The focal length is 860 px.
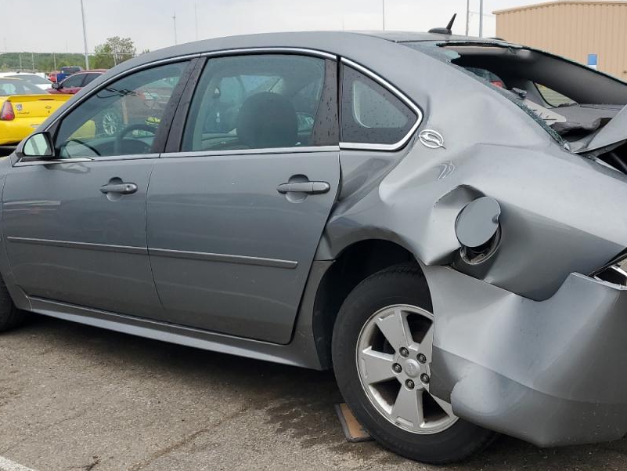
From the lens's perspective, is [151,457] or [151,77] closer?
[151,457]

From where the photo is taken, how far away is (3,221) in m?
4.76

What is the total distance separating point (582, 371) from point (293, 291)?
1289mm

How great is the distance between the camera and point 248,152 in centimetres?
368

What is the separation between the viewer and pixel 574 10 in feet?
113

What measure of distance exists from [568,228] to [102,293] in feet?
8.27

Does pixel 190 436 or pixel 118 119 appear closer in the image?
pixel 190 436

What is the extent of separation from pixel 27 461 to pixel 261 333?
1053 mm

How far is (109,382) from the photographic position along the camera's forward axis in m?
4.30

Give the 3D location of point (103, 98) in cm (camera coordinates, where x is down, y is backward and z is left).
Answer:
(-70, -449, 107)

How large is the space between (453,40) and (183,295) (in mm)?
1662

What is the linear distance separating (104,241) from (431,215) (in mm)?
1892

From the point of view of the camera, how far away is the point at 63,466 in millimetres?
3418

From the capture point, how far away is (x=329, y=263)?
3332 millimetres

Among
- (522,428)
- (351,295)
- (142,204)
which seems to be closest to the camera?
(522,428)

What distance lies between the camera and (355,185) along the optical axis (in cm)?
327

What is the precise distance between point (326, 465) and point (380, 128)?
1.30 m

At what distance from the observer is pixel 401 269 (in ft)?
10.2

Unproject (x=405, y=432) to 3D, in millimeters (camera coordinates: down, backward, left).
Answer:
(738, -3182, -346)

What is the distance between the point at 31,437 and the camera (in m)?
3.71

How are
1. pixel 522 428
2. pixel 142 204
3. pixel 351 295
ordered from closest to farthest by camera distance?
1. pixel 522 428
2. pixel 351 295
3. pixel 142 204

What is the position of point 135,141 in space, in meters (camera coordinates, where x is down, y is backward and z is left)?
(-0.45, -4.21, 0.86)

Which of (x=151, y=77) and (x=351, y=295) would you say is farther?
(x=151, y=77)
